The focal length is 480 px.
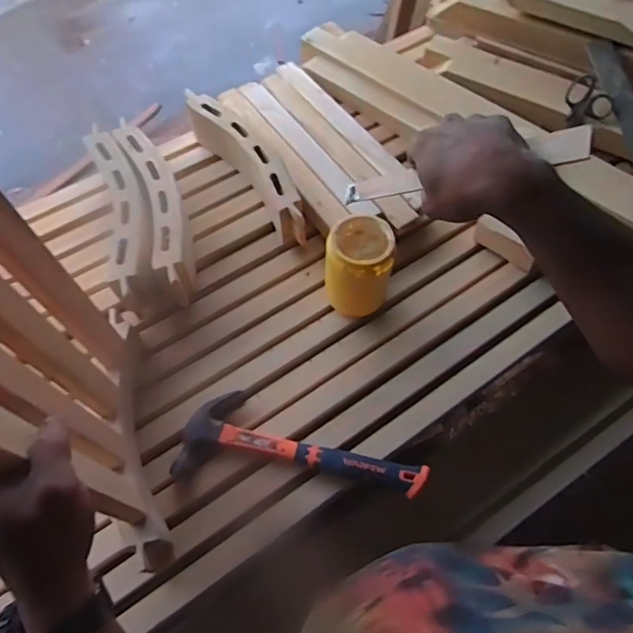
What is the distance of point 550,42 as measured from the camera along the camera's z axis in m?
0.929

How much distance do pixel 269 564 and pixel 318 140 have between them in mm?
797

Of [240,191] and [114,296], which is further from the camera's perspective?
[240,191]

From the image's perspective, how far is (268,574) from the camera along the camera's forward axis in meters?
0.912

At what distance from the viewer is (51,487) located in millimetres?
315

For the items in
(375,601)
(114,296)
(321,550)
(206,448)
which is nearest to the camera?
(375,601)

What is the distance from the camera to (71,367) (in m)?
0.513

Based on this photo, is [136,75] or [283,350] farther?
[136,75]

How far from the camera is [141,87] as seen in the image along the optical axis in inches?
93.03

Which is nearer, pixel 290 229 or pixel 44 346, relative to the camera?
pixel 44 346

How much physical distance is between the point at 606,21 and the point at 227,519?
3.495ft

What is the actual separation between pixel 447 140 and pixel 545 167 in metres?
0.080

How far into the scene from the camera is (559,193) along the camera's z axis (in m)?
0.379

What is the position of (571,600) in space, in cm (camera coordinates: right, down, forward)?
(14.4, 16.0, 27.1)

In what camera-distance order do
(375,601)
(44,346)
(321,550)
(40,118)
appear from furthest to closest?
(40,118) → (321,550) → (44,346) → (375,601)

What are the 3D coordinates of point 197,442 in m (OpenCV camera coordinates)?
(-0.157, 0.165, 0.630)

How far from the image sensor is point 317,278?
783 millimetres

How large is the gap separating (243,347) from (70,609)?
0.473 meters

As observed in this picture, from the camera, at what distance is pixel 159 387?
70.9cm

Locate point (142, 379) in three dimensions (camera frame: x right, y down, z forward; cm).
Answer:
(-25.3, 9.1, 69.5)

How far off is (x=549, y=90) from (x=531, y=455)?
678 mm

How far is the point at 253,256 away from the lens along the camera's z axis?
80.4 centimetres

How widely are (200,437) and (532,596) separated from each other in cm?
44.6
